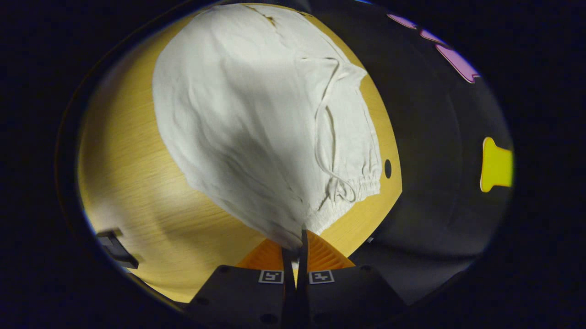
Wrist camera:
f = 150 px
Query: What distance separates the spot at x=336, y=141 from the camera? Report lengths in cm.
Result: Estimated at 19.8 cm.
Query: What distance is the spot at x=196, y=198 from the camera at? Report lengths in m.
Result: That's 0.111 m.
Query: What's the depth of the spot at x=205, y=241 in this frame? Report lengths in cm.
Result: I'd estimate 11.0 cm.
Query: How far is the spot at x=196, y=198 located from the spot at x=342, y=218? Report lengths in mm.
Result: ~208 mm
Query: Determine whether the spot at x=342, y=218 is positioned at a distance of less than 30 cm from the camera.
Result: Yes
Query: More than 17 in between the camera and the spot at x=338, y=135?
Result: No
